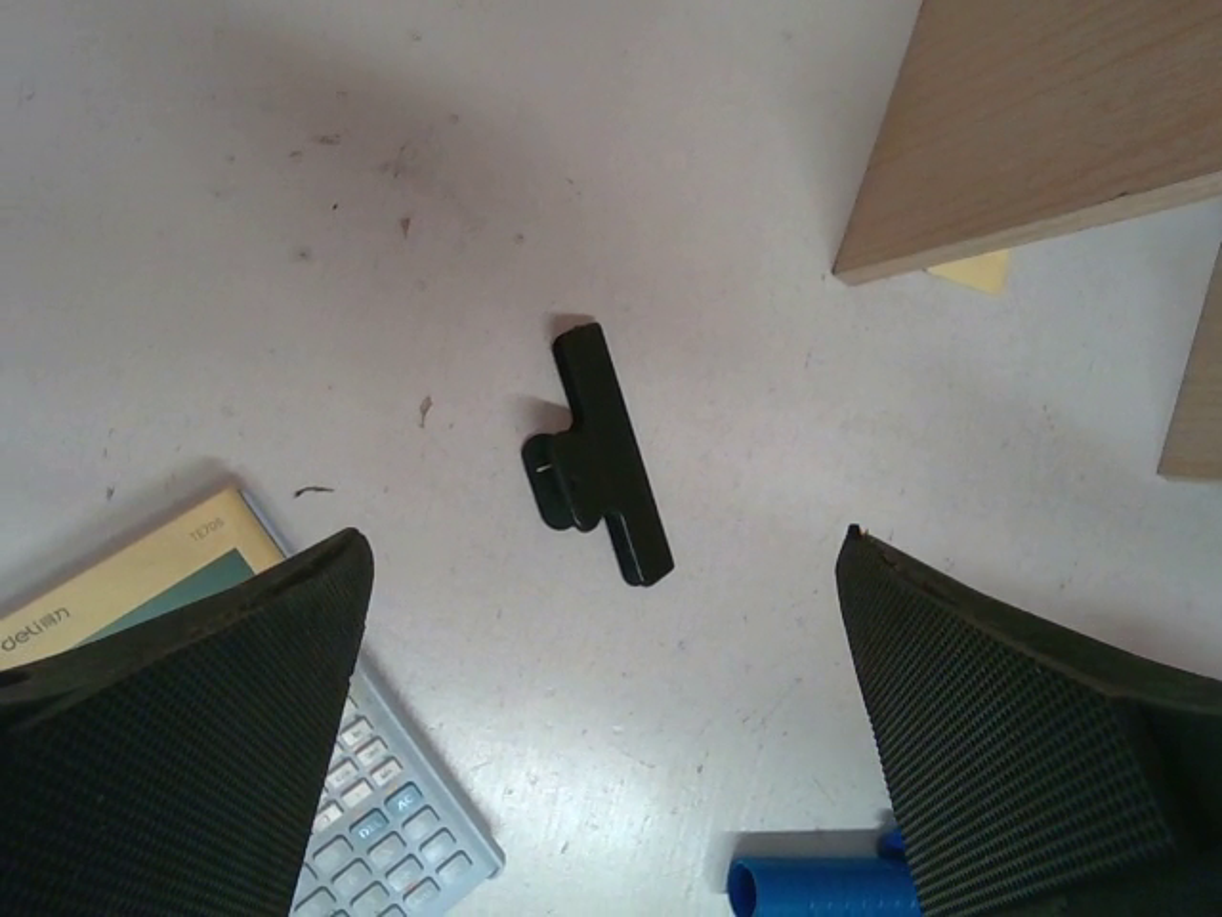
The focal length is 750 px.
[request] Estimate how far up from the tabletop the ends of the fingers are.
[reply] 0.13 m.
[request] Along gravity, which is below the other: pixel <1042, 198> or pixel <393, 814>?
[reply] Pixel <393, 814>.
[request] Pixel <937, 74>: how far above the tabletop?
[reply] 0.03 m.
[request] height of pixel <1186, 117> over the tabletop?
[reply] 0.14 m.
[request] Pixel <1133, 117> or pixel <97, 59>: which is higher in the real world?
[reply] Pixel <1133, 117>.
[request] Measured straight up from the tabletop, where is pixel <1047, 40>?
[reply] 0.08 m.
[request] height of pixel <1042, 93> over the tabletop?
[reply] 0.08 m.
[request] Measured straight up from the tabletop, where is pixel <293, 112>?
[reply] 0.00 m.
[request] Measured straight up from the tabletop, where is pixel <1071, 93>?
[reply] 0.10 m.
